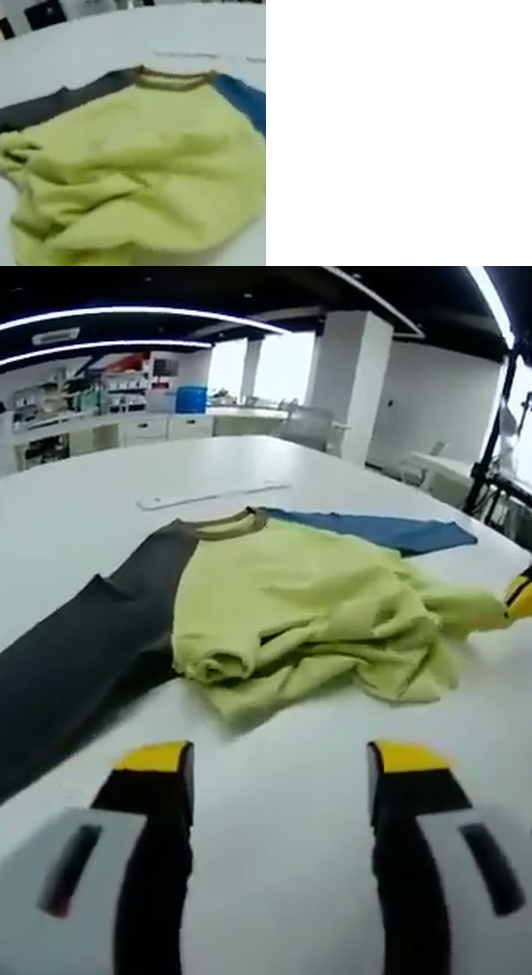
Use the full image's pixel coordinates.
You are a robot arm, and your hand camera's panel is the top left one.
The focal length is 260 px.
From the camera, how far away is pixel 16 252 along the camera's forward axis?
0.629ft

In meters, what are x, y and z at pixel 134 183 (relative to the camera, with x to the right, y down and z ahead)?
(0.002, 0.041, 0.209)

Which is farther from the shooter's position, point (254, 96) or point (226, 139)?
point (254, 96)

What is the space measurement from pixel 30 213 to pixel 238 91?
0.30m

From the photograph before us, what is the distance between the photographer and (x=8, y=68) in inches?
29.69

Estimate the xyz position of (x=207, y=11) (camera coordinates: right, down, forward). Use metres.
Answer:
(0.270, -0.397, 0.766)

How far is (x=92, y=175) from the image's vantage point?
21.7cm

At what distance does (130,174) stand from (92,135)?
0.08 m

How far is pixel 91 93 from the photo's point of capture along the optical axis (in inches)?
15.65

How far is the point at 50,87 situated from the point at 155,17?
487 mm

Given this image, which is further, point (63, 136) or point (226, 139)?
point (63, 136)

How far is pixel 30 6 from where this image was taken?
8.204 feet

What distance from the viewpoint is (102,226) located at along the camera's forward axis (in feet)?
0.56

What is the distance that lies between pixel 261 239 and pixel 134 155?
12.6 cm

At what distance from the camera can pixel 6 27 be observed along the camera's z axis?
282.8 centimetres

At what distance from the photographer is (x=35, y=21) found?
2.36 meters

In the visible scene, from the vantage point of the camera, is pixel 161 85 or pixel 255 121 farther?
pixel 161 85
